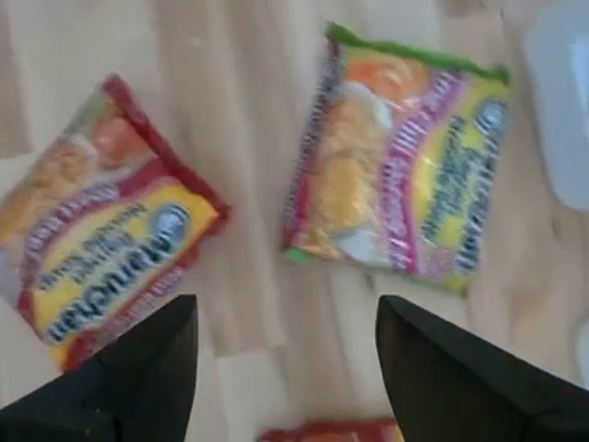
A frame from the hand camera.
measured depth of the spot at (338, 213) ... 273 mm
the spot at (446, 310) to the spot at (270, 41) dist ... 196 mm
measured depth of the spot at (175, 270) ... 255 mm
